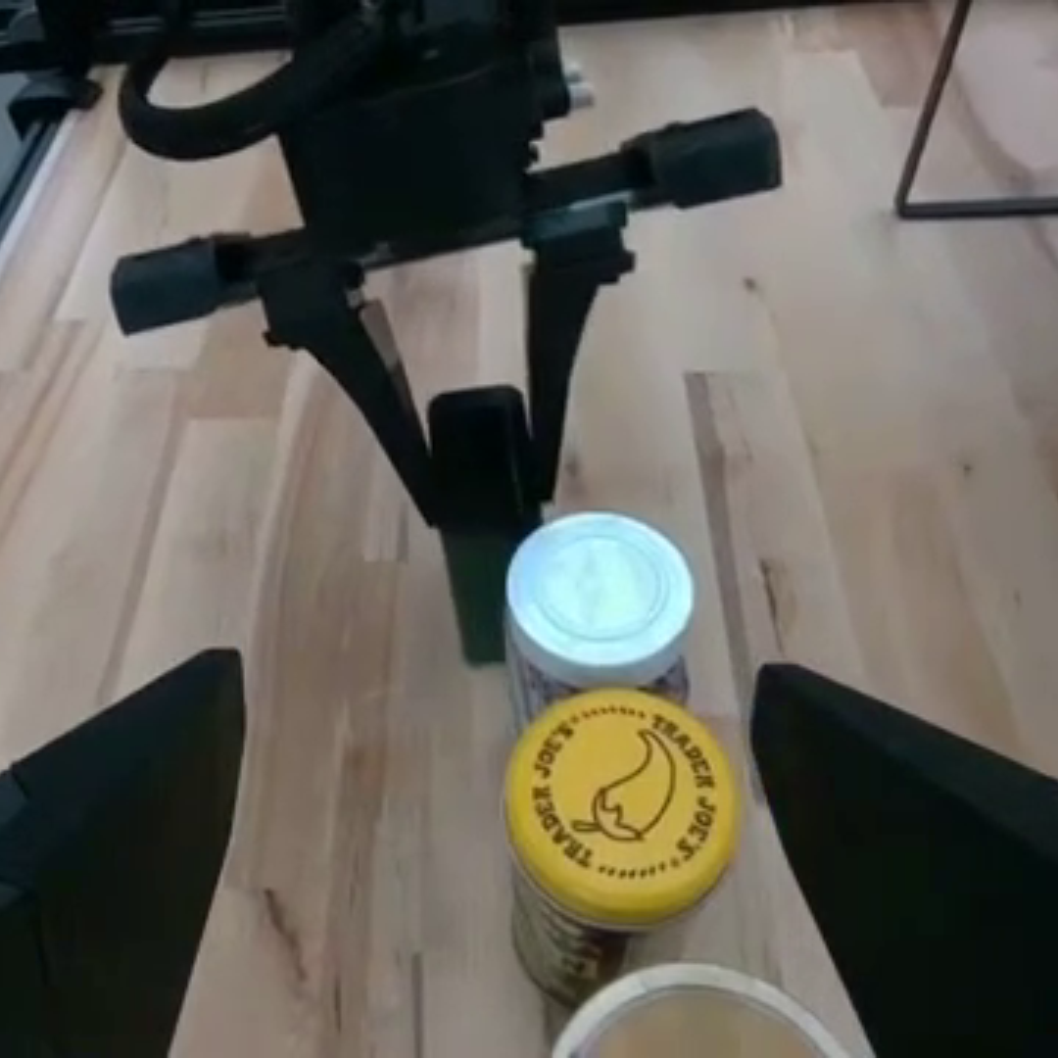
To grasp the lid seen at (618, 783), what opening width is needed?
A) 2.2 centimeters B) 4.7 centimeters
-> B)
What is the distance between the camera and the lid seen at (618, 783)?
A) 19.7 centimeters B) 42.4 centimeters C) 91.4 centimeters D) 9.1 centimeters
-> A)
